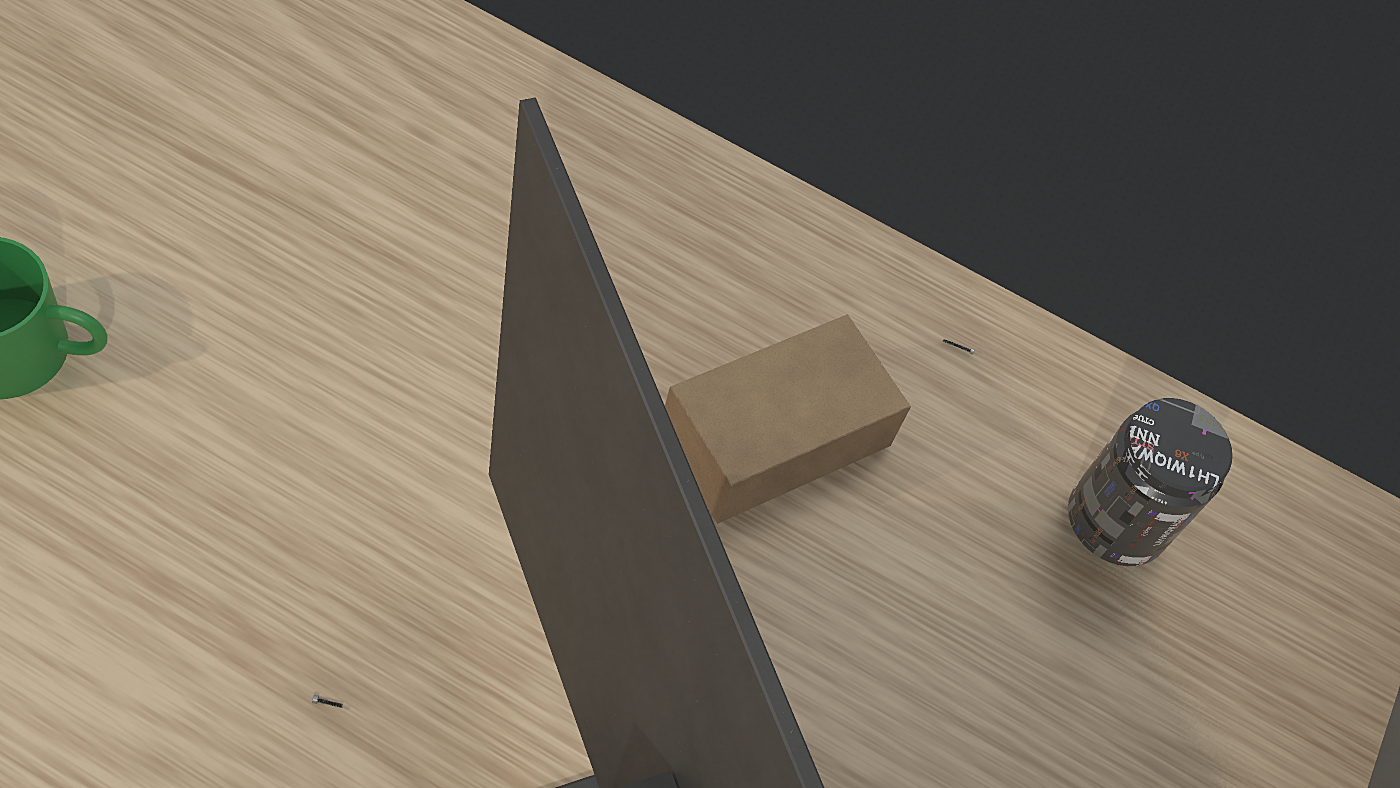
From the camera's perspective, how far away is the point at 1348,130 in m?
2.647

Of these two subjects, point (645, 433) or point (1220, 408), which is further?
point (1220, 408)

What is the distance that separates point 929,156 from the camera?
97.62 inches

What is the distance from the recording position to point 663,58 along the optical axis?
250.0cm

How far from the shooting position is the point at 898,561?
118.2cm

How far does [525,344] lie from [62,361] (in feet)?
1.531

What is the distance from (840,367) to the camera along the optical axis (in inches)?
46.76

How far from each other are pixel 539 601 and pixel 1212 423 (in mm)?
493

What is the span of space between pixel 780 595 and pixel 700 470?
0.351ft

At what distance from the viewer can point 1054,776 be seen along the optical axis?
1.114 metres

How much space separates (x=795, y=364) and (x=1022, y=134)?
147.1 centimetres

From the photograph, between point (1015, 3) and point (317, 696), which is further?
point (1015, 3)

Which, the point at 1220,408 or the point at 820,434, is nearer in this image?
the point at 820,434

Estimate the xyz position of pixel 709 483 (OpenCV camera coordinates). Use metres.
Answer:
(0.007, 0.065, 1.158)

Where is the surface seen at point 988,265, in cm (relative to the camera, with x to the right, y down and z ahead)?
(43.0, -19.1, 238.7)

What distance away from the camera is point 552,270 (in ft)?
2.537

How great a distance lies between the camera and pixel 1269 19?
2.756 meters
